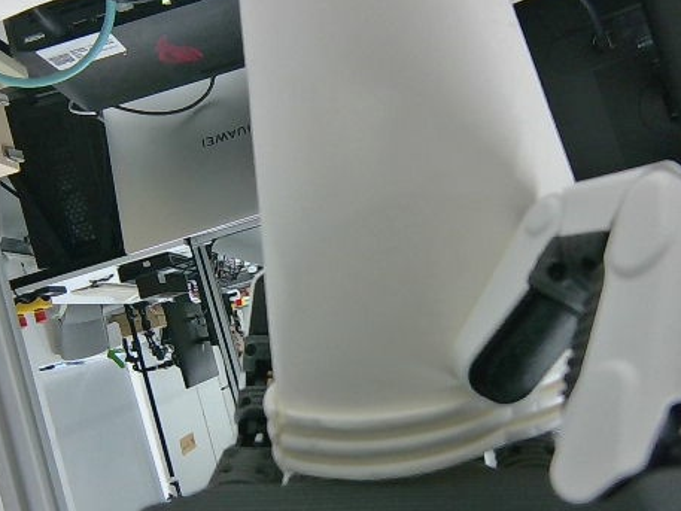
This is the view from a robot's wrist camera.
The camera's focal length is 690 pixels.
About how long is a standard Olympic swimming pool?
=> A standard Olympic swimming pool is 50 metres long.
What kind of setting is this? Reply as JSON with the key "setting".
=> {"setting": "indoor lab or workshop"}
Determine the distance from the white paper cup at [380, 169] to pixel [608, 87]. (in mm)
=> My estimate is 621 mm.
Report the depth value at the white paper cup at [380, 169]. (in mm)
=> It's 138 mm away.
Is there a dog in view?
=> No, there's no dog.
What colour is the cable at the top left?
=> The cable at the top left is teal.
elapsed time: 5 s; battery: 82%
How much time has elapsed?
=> 5 seconds have elapsed.
